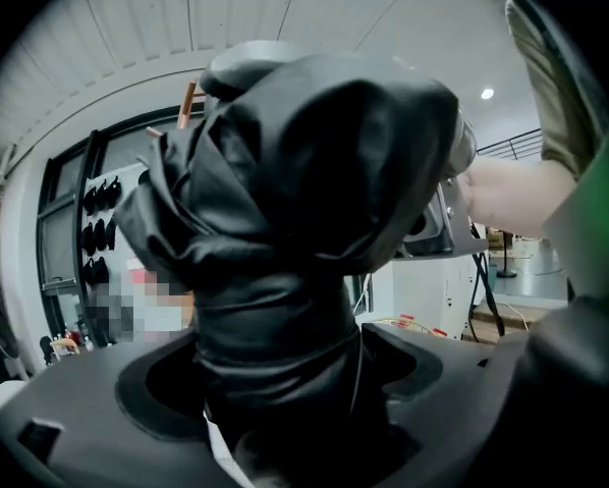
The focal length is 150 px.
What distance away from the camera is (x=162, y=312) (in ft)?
1.30

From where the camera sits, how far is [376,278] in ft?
4.35

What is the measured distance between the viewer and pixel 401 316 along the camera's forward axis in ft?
3.46

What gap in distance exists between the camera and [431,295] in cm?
86.1

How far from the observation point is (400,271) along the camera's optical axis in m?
1.10

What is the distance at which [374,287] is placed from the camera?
4.407ft

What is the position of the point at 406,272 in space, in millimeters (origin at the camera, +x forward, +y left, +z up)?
(1047, -781, -211)

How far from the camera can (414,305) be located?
3.156 feet

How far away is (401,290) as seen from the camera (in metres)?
1.08

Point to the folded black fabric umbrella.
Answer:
[297,194]
